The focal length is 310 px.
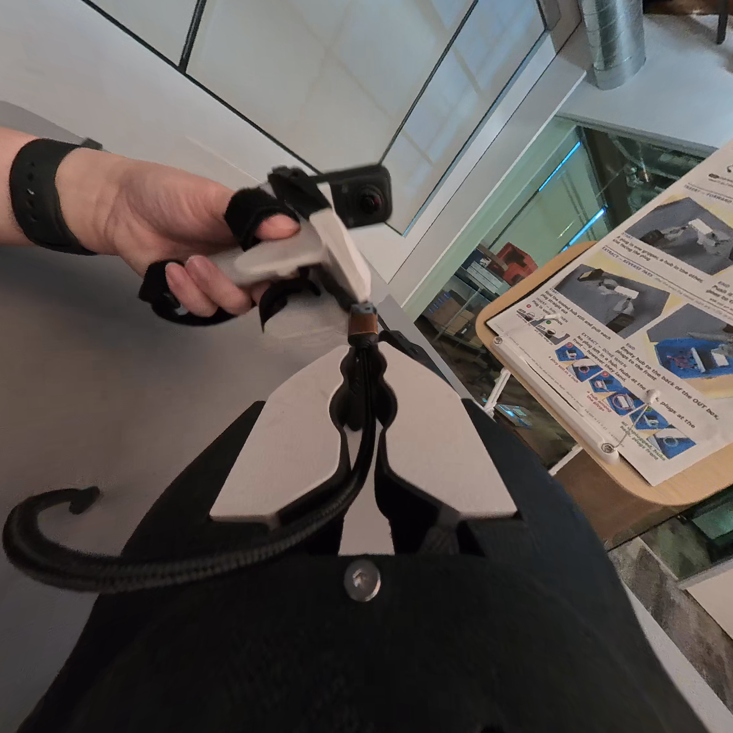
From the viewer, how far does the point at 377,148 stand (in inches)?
108.92

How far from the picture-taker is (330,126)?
249.9 cm

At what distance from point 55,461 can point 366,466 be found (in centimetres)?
17.1

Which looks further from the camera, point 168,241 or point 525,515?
point 168,241

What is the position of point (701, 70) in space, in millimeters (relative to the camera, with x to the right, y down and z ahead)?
(2343, -2076, 2153)

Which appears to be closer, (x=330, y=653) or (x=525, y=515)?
(x=330, y=653)

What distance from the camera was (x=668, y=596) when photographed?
2350 mm

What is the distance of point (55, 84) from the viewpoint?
1.741 metres

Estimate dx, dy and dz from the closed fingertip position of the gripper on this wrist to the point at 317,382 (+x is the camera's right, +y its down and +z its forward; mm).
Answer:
(-15, 13, -42)

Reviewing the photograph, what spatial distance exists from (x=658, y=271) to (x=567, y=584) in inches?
20.78

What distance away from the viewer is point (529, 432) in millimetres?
2889

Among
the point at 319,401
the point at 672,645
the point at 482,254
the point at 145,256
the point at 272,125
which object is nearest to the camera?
the point at 319,401

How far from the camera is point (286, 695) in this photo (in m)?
0.039

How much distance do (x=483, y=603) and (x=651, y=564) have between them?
400.2cm

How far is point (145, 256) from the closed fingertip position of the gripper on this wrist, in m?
0.168

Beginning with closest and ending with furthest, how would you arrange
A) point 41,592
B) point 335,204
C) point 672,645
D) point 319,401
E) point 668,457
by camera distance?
point 319,401, point 41,592, point 335,204, point 668,457, point 672,645

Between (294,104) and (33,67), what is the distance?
1.461 meters

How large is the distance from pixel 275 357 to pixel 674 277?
513mm

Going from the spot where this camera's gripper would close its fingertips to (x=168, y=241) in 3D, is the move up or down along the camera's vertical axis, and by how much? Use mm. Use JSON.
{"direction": "up", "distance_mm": 75}

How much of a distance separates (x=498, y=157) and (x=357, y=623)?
12.721ft

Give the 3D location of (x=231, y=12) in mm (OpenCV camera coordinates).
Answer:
(-825, -2162, 1879)

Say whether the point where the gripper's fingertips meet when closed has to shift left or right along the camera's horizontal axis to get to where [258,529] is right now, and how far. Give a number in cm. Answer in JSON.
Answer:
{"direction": "left", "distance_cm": 2.1}

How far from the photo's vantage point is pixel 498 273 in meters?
3.666

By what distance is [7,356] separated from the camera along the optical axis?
0.183m

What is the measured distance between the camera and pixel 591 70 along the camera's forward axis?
2651 mm

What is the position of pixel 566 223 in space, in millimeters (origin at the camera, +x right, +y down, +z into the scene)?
(2956, -2116, 4540)
